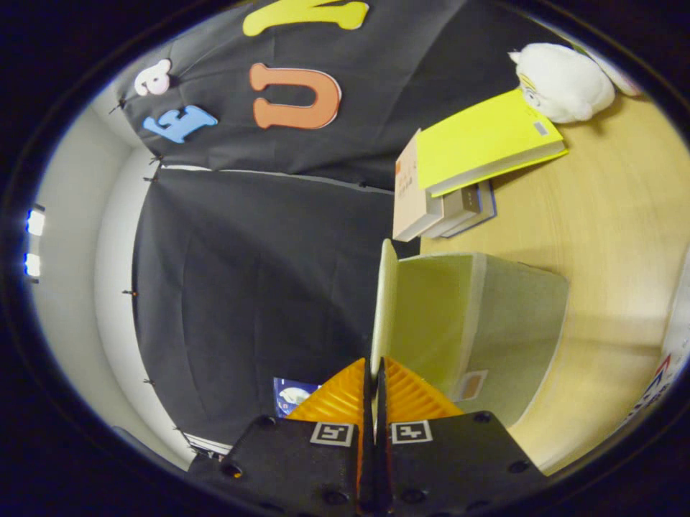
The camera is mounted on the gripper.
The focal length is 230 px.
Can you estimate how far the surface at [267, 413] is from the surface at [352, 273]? Around 105.3 centimeters.
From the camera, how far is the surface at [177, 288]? Around 92.3 centimeters.
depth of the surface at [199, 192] Around 92.3 centimeters.
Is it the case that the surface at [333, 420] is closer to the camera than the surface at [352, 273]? Yes.
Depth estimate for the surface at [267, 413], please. Around 96.9 centimeters.
